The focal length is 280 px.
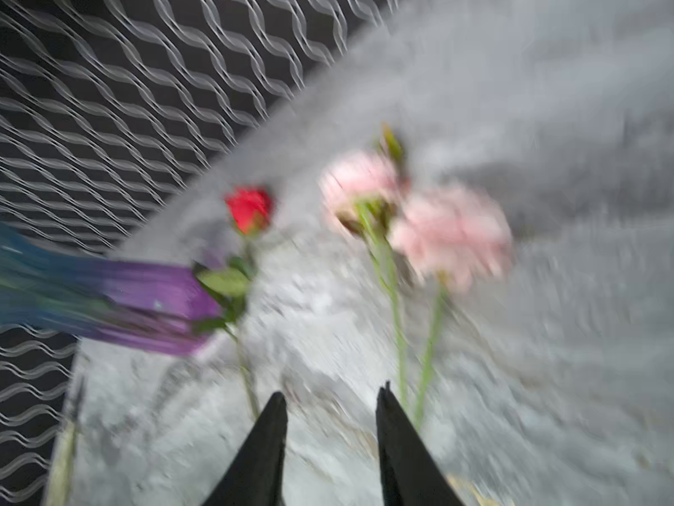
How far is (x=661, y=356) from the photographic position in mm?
152

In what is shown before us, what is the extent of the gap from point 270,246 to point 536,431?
29.2 centimetres

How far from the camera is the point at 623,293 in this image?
0.165 meters

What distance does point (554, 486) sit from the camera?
161mm

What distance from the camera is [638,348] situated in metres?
0.157

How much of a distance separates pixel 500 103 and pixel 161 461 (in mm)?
523

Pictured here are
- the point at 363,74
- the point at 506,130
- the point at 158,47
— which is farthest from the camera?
the point at 158,47

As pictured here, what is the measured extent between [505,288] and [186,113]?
0.515 metres

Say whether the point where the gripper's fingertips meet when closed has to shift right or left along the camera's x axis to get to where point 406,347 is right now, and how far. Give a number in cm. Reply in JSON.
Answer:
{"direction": "right", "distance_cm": 5.7}

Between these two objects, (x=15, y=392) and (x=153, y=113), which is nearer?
(x=153, y=113)

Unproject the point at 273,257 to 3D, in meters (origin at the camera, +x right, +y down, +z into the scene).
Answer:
(-0.079, 0.005, 0.345)

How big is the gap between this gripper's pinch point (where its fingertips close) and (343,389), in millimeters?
163

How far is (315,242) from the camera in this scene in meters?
0.313

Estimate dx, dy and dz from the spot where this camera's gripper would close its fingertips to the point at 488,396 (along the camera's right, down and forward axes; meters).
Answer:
(0.101, 0.039, 0.093)

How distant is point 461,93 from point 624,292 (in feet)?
0.627

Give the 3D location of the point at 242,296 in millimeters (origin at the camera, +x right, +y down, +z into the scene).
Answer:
(-116, 49, 341)

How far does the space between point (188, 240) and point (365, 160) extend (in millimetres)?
380

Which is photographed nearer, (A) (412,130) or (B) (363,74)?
(A) (412,130)

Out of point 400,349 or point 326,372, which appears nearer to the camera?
point 400,349

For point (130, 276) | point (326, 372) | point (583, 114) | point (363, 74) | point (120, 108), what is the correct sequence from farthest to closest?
point (120, 108), point (363, 74), point (130, 276), point (326, 372), point (583, 114)

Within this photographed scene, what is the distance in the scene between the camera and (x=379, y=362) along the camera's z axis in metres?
0.235

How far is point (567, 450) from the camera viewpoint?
0.162 m

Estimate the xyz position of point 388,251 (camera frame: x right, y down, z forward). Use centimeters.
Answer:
(4.6, -0.2, 25.9)

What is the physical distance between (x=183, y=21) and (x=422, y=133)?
345 millimetres

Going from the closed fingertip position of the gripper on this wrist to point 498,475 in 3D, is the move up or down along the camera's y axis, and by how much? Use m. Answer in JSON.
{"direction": "down", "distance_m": 0.076}

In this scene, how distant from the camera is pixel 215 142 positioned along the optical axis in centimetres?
51.8

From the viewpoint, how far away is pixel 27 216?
607mm
